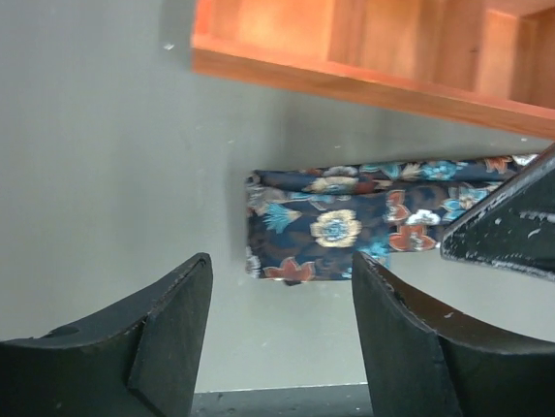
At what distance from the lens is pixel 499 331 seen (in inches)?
2.97

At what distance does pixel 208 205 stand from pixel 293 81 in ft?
0.313

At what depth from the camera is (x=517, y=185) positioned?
0.459 ft

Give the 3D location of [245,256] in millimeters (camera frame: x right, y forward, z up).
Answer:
(-22, 256, -32)

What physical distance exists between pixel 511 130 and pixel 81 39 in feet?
1.014

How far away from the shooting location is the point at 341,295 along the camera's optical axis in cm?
27.2

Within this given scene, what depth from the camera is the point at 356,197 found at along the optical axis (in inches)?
8.24

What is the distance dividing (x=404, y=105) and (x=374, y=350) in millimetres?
192

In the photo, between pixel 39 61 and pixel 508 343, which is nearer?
pixel 508 343

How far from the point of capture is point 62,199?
23.0cm

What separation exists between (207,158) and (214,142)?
0.038 feet

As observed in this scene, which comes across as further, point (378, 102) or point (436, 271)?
point (436, 271)

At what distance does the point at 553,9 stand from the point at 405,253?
210 mm

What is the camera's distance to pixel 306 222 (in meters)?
0.210

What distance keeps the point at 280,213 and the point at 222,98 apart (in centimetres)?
9.1

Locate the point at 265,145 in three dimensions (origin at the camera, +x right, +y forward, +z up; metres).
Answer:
(-0.008, 0.255, 0.042)

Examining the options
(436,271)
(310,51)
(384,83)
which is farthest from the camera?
(436,271)

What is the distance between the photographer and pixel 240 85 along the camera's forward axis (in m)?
0.250

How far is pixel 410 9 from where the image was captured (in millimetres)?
271

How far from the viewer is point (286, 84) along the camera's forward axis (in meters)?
0.246

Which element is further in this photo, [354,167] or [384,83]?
[354,167]

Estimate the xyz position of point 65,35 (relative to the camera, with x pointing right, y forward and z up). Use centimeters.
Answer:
(-12.7, 22.6, 10.4)

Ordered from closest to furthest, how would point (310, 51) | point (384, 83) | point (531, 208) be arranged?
1. point (531, 208)
2. point (384, 83)
3. point (310, 51)
